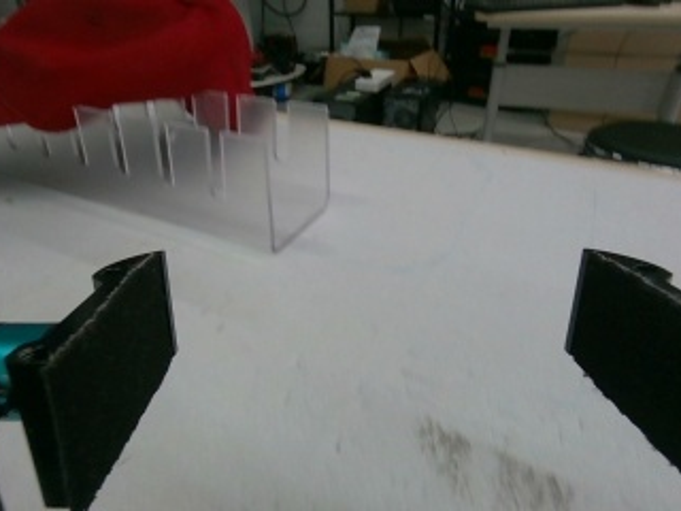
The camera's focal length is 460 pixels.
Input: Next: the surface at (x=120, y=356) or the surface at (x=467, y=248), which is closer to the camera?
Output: The surface at (x=120, y=356) is in front.
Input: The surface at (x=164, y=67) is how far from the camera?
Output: It's roughly 292 mm from the lens.
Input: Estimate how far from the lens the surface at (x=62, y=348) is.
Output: Close to 62 mm.
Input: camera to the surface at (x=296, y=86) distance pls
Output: I'd say 3331 mm.
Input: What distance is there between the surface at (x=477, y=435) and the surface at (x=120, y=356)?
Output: I get 129 mm.
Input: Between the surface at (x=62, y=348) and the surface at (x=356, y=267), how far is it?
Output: They're about 193 mm apart.
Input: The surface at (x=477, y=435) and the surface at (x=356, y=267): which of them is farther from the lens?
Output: The surface at (x=356, y=267) is farther.
